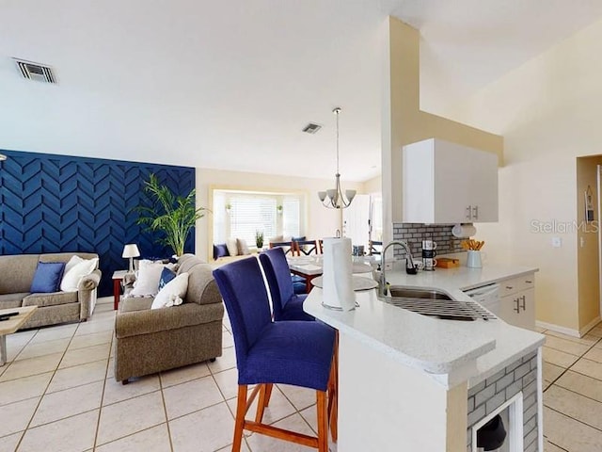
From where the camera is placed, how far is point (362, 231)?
7035 millimetres

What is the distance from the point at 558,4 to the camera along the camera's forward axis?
2.61 metres

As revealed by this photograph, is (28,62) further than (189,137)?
No

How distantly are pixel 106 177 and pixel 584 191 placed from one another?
6.77 metres

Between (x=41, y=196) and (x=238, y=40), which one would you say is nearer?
(x=238, y=40)

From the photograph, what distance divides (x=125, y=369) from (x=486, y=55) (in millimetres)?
4916

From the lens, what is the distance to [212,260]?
5410 millimetres

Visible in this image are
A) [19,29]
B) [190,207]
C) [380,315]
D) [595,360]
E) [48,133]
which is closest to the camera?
[380,315]

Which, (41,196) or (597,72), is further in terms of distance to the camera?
(41,196)

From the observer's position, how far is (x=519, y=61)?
3396 millimetres

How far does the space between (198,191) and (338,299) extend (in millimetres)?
4866

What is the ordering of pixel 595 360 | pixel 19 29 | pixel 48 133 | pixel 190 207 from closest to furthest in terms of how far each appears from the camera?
pixel 19 29
pixel 595 360
pixel 48 133
pixel 190 207

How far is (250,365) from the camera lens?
1.38 m

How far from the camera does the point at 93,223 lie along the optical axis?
14.7 ft

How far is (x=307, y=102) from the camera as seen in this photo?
3.53 meters

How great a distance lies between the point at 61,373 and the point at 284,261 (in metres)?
2.29

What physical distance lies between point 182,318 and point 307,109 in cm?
294

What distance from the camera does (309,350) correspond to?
1391mm

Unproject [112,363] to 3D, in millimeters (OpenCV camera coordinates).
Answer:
(-1828, 1336, 2648)

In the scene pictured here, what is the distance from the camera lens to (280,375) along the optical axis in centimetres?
136

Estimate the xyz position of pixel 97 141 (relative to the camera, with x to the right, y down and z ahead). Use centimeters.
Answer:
(-299, -124, 402)

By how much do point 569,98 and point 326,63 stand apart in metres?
2.82

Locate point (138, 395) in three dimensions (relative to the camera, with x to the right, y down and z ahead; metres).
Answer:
(-1.29, 1.35, 2.17)
